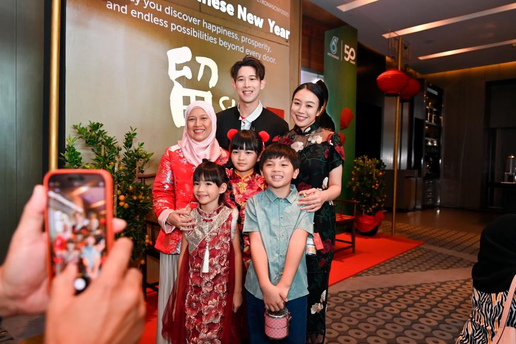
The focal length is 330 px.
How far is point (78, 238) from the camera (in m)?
0.507
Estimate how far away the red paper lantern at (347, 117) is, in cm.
530.1
